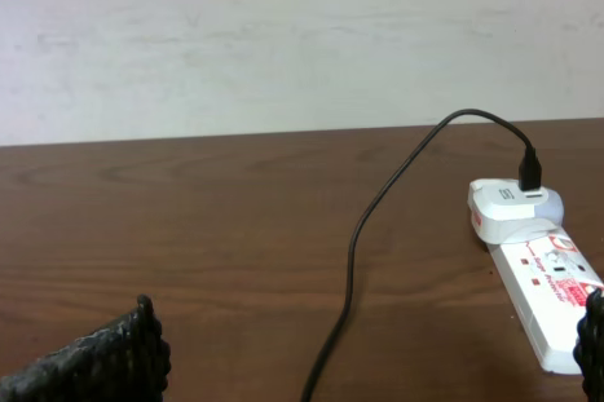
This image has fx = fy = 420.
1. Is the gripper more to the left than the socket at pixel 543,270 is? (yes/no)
Yes
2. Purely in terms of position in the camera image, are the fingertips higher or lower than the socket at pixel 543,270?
Lower
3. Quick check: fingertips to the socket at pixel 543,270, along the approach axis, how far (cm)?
Approx. 18.4 cm
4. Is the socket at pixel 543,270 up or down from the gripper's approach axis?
Down
